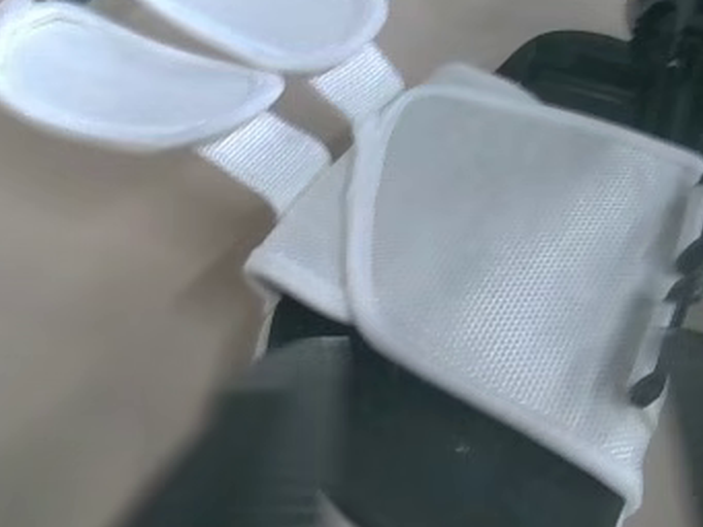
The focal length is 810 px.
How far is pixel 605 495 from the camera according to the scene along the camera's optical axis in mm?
168

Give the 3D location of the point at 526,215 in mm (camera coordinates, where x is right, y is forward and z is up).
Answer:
(45, 205, 12)

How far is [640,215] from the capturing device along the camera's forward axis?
203 mm

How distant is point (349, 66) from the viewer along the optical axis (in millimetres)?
270

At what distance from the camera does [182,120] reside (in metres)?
0.241

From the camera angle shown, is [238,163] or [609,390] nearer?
[609,390]

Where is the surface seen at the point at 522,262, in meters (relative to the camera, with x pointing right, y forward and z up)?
(0.042, 0.195, 0.000)

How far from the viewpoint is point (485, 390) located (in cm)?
17.4

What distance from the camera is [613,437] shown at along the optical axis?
0.170 metres

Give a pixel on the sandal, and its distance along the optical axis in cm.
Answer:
[491, 260], 19.6 cm

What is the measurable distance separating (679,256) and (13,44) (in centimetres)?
19.7

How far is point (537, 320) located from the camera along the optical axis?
186 millimetres

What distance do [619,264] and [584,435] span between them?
0.048 meters

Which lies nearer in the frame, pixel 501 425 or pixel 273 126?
pixel 501 425

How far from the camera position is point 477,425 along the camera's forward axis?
17.4cm

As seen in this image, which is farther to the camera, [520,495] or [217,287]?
[217,287]

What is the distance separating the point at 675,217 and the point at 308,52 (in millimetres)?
126

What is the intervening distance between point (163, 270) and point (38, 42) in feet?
0.277
